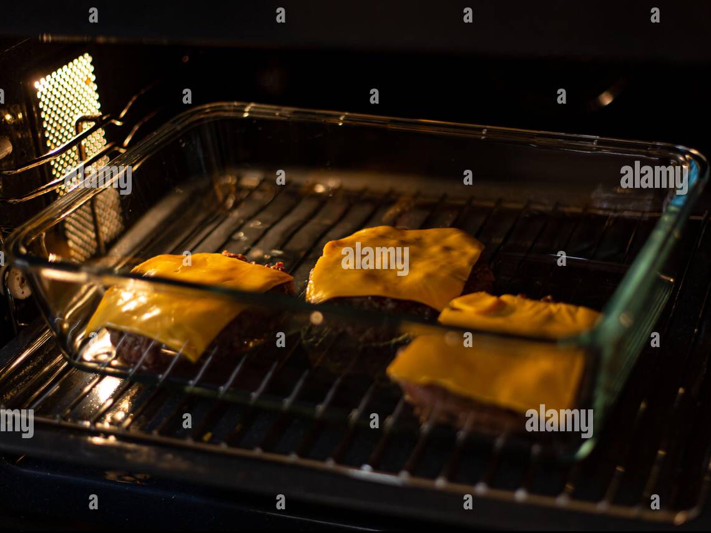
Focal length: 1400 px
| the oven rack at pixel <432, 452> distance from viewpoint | 25.4 in |
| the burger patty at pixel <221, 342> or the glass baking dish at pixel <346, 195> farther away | the glass baking dish |
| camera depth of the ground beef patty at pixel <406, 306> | 27.9 in |
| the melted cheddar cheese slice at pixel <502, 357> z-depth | 24.8 in |
